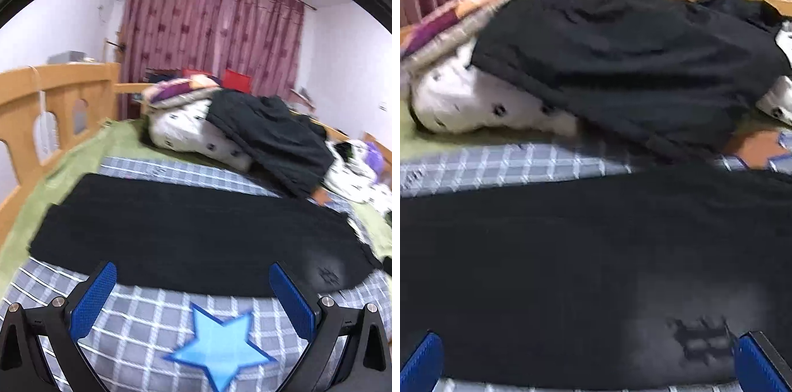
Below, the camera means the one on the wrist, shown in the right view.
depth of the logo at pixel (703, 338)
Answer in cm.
30.3
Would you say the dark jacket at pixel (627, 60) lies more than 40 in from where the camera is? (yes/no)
No
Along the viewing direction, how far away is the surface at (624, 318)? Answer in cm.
32.9
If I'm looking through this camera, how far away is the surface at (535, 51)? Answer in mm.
574
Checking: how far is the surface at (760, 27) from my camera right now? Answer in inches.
28.7
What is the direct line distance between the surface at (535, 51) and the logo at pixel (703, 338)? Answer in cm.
51.2
